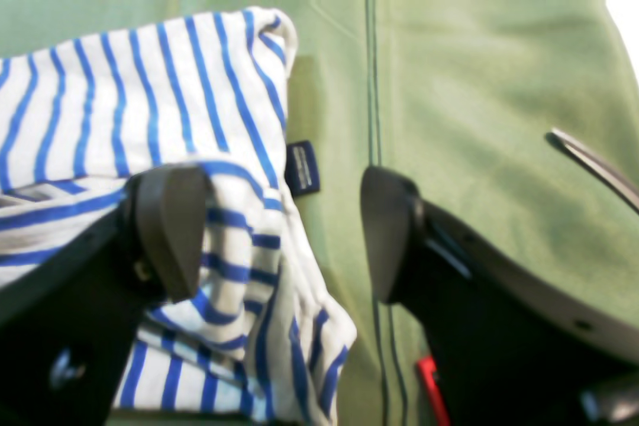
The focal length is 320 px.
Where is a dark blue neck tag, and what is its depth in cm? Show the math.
Location: (302, 168)
Opposite edges: (295, 142), (305, 194)
Size in pixels = sqrt((305 - 295)^2 + (194 - 142)^2) = 53 px
Real size: about 3.2 cm
Depth = focal length * real size / size in pixels = 320 * 3.2 / 53 = 19.3 cm
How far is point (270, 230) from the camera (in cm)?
15.5
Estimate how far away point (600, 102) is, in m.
0.20
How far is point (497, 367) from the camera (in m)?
0.06
